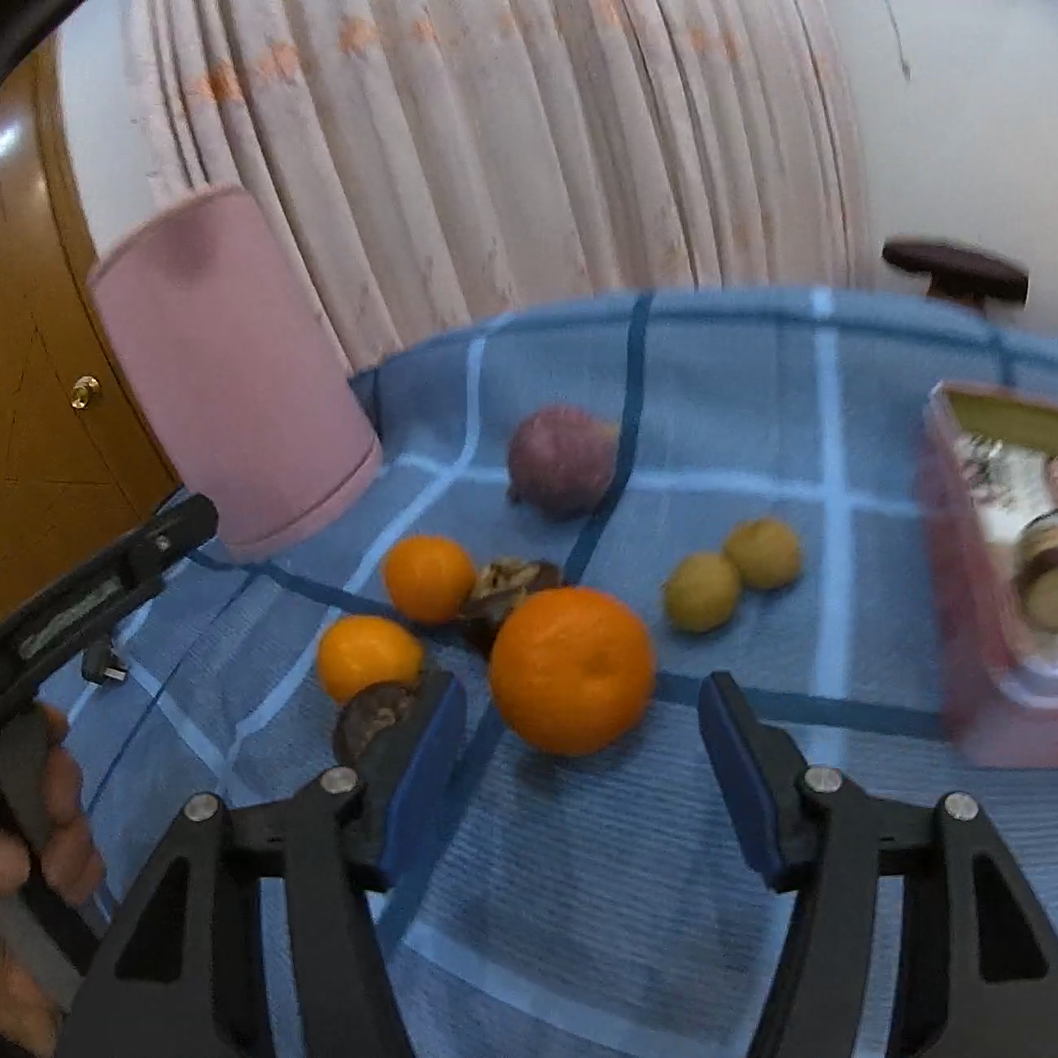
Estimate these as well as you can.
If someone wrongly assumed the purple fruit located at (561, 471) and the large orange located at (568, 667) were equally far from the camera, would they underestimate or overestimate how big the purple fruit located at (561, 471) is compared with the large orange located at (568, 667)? underestimate
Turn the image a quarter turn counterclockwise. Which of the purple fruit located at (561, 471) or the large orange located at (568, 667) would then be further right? the large orange
